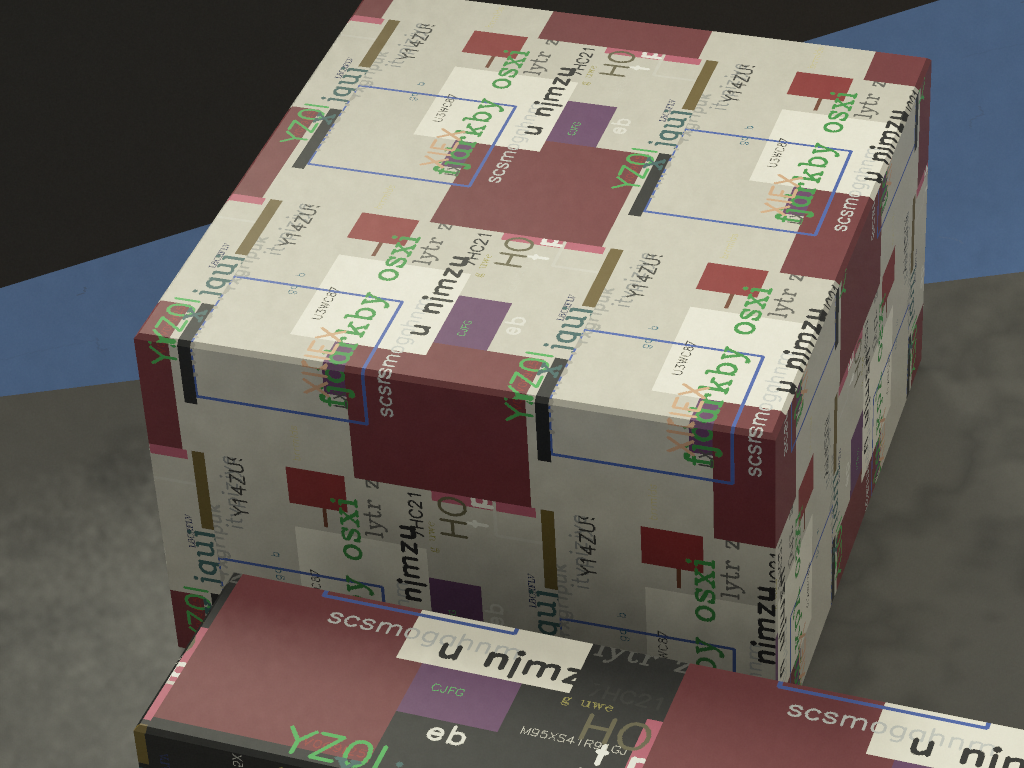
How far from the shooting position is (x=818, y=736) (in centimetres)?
50.3

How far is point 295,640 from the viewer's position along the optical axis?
0.53m

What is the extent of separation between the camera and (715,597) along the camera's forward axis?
1.788 feet

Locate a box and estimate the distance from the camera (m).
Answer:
(552, 331), 0.545 m

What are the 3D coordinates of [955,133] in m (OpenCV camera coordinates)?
(0.096, -0.054, 0.715)

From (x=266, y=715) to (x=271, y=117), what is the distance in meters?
0.42

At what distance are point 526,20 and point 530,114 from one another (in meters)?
0.03

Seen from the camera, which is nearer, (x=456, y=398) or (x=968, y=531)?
(x=456, y=398)

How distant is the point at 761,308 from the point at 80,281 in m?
0.19

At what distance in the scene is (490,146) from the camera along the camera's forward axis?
59.1 cm

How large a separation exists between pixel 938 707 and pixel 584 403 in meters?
0.09

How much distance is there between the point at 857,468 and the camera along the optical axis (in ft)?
1.96

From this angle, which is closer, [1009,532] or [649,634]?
[649,634]

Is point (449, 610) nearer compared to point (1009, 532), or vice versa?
point (449, 610)

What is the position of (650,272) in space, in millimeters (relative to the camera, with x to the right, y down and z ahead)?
(23, -19, 557)

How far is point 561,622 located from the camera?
1.835ft

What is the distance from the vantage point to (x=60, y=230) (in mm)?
900

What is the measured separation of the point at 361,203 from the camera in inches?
22.76
